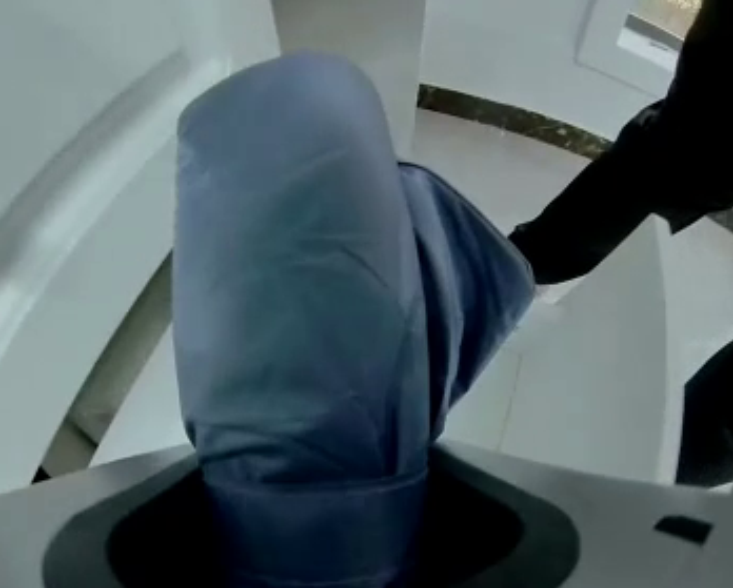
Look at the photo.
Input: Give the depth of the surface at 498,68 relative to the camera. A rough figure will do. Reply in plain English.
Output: 132 cm or so.
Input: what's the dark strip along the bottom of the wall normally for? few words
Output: protecting the base of the wall
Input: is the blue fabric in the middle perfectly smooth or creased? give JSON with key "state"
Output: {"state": "creased"}
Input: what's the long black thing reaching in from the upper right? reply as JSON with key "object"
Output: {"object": "arm in a black sleeve"}
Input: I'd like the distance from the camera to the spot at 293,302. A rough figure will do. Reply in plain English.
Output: It's 8 cm away.
